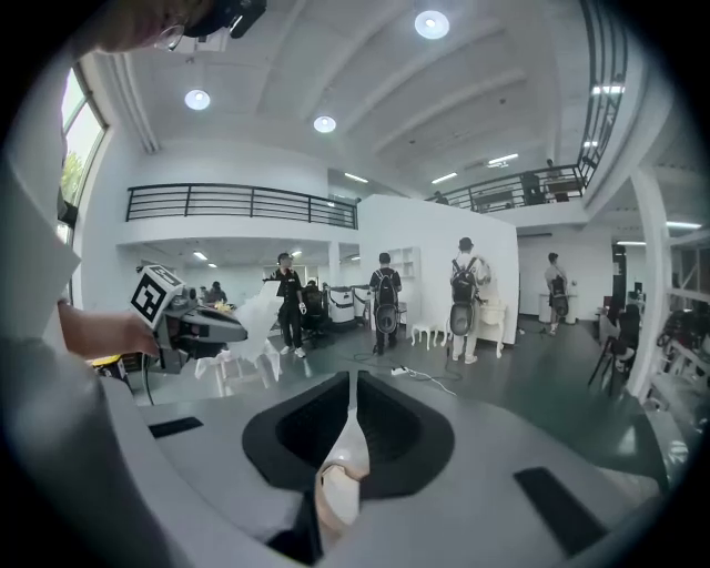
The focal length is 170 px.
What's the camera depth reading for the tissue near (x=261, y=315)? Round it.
30 cm
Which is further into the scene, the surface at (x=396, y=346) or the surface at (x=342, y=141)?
the surface at (x=342, y=141)
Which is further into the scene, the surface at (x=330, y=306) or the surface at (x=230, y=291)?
the surface at (x=230, y=291)
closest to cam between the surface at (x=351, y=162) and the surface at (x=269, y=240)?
the surface at (x=269, y=240)
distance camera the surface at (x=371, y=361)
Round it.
247 cm
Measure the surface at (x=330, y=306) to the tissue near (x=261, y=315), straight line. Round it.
360 cm
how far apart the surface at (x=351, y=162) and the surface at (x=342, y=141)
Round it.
79 cm
